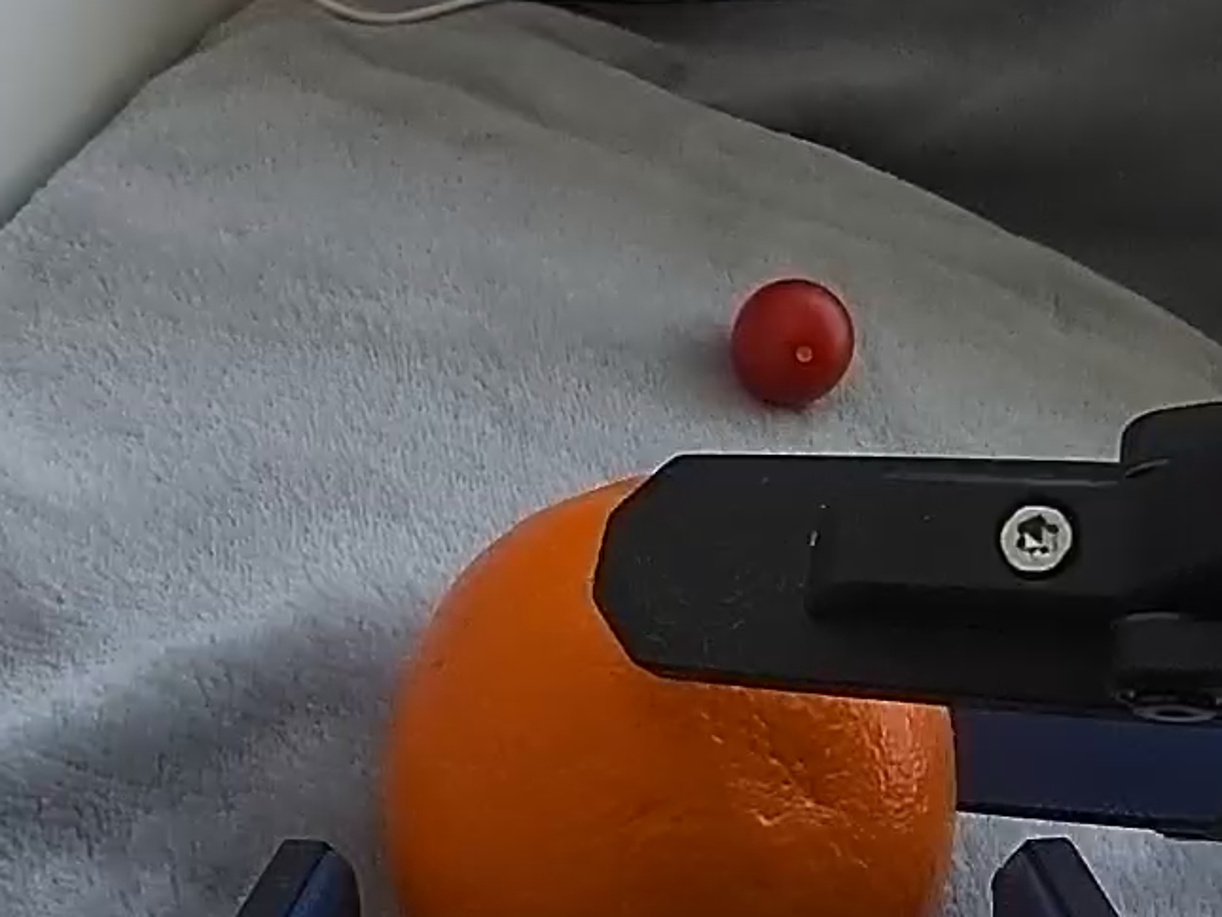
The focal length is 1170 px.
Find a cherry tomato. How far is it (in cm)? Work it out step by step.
Pixel: (790, 334)
Opposite edges: (791, 279), (791, 406)
Span in the image = 406 - 279 = 127 px
True span ≈ 2.5 cm
Distance from the camera = focal length × true span / span in the image = 1170 × 2.5 / 127 = 23.0 cm
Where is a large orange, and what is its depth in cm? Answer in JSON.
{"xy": [664, 889], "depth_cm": 9.9}
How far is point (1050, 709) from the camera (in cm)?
8.3
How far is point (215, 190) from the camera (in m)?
0.204
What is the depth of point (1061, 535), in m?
0.077
